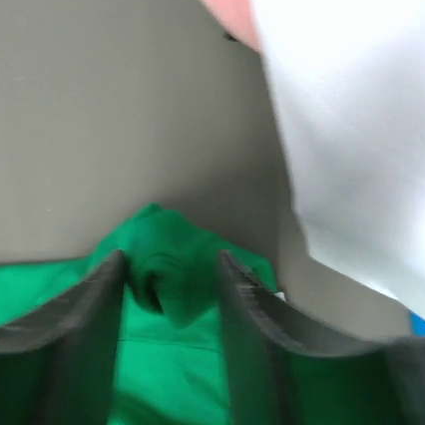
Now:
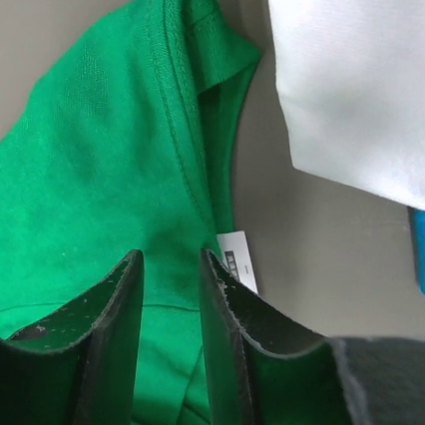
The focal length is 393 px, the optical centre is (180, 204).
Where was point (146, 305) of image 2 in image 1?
[198, 348]
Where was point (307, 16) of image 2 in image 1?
[307, 179]
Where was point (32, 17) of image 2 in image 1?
[125, 128]
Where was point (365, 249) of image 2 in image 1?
[371, 318]
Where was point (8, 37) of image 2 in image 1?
[106, 140]
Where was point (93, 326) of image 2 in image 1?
on the gripper
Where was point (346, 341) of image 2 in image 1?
on the gripper
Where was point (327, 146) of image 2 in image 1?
[327, 250]
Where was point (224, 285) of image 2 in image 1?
on the gripper
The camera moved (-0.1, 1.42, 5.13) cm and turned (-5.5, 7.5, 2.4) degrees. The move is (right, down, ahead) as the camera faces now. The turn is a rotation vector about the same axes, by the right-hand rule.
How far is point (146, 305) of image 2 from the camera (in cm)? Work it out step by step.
Same point in image 1: (198, 348)
Lens distortion: small
With the camera's turn undone = (198, 348) rotated by (5.5, -7.5, -2.4) degrees = (152, 307)
Disparity in x = 152 − 146 = 6 px, too small to triangulate
Depth by eye ≈ 16.4 cm
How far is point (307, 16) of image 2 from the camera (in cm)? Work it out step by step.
Same point in image 1: (307, 179)
Lens distortion: small
With the camera's turn undone = (307, 179) rotated by (5.5, -7.5, -2.4) degrees = (251, 138)
Disparity in y = 138 − 16 = 122 px
Pixels from centre = 138 − 204 = -66 px
Depth = (focal length × move down − pixels from centre × move ahead) / disparity = (393 × 1.42 − (-66) × 5.13) / 122 = (558.06 − (-338.58)) / 122 = 896.64 / 122 = 7.3 cm
